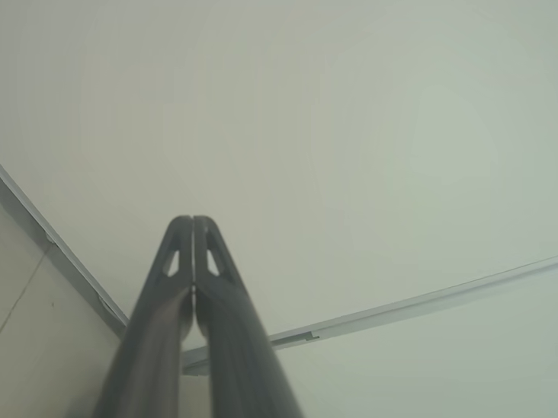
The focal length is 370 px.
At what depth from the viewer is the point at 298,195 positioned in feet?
2.504

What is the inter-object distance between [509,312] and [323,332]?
1.465 feet

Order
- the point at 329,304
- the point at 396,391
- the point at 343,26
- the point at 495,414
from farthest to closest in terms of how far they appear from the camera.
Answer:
the point at 495,414
the point at 396,391
the point at 329,304
the point at 343,26

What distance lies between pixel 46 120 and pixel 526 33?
79.6 centimetres

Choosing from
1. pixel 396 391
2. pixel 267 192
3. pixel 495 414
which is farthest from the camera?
pixel 495 414

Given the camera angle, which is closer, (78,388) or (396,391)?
(78,388)

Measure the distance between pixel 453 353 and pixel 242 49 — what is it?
980mm

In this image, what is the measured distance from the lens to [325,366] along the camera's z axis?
1.107 metres

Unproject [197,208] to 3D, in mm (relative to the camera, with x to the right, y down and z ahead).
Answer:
(-164, -1, 743)

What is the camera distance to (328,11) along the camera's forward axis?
22.73 inches

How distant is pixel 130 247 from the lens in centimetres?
77.7

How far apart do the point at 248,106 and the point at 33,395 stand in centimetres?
66.9

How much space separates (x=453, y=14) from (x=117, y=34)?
0.513 meters

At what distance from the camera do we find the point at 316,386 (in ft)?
3.800

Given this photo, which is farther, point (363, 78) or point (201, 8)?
point (363, 78)

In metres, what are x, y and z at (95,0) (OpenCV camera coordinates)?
(-0.269, -0.315, 0.503)

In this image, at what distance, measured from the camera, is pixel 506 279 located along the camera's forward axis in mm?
946

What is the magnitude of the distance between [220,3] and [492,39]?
42.6cm

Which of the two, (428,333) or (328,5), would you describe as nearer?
(328,5)

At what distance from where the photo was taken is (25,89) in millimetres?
552

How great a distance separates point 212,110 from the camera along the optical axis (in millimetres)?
634

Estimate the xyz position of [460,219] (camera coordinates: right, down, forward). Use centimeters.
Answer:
(36.5, 2.1, 84.7)

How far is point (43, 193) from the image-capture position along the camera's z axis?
66.8cm
